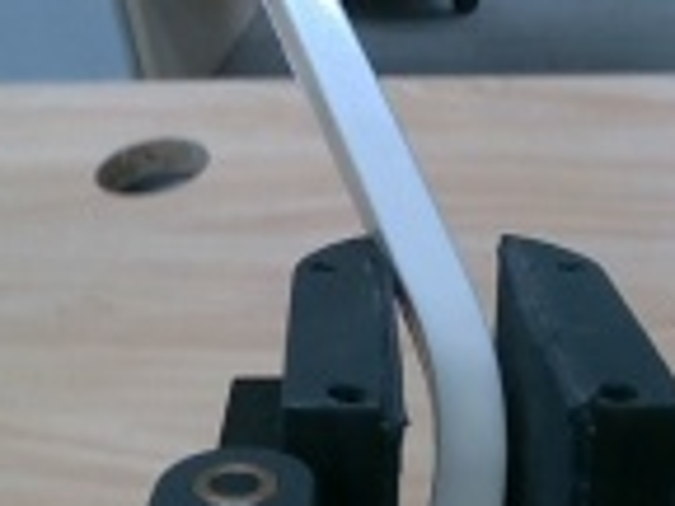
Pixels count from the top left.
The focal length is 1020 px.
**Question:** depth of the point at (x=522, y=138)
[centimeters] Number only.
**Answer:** 42.5

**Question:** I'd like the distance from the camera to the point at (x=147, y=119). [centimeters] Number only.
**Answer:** 47.9

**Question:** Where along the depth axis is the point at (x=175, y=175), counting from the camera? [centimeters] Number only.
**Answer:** 43.1

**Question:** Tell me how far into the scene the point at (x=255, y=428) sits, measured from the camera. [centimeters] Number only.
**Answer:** 8.5

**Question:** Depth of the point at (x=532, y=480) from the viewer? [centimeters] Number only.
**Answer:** 8.5

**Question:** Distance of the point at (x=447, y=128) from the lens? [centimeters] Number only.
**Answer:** 43.8

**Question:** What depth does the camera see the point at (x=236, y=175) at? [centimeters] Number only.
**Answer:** 42.5

